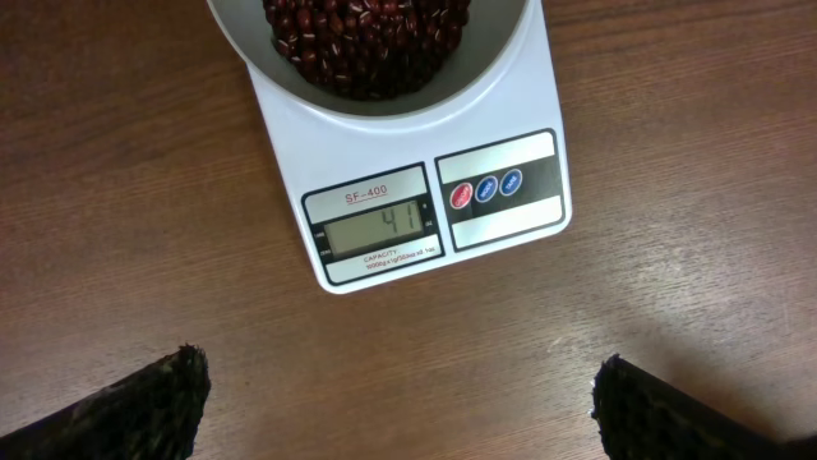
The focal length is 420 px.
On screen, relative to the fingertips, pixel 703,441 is lower.
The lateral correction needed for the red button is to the right.
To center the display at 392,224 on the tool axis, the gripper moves 9 mm left and 25 mm down.
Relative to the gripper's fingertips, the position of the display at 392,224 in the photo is higher.
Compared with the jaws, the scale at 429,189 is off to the right.
